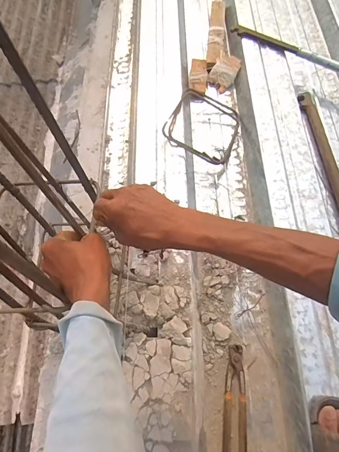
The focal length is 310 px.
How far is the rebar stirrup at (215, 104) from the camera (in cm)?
88.8
